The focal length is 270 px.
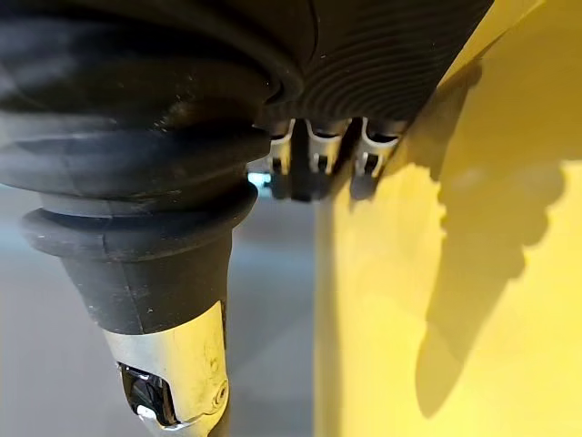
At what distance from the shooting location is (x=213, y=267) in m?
0.067

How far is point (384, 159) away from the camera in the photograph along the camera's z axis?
12.2cm

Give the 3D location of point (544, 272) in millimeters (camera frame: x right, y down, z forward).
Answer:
(58, 10, 62)

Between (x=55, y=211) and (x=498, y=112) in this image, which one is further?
(x=498, y=112)

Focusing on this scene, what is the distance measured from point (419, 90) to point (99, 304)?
0.100m

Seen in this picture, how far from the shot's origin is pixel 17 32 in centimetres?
3.5

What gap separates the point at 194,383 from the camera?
80mm

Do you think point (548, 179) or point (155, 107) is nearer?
point (155, 107)

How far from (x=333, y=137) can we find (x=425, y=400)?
10.1cm

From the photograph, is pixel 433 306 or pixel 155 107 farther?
pixel 433 306

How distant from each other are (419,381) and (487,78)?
10.1 cm

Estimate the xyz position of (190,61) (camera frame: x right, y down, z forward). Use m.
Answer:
(-0.014, -0.025, 0.040)

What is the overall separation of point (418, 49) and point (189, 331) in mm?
87

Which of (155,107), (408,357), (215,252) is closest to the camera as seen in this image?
(155,107)

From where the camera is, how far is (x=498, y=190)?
8.5cm

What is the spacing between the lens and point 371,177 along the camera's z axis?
0.131 m

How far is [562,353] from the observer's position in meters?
0.063

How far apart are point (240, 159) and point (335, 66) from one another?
0.109 feet

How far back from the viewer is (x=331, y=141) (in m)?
0.123

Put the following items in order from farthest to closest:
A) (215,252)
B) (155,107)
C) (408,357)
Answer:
(408,357), (215,252), (155,107)

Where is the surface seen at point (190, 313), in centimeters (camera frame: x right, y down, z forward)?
(-2.4, 2.1, 6.8)

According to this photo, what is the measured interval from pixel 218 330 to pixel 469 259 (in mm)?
70

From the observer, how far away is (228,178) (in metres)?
0.061
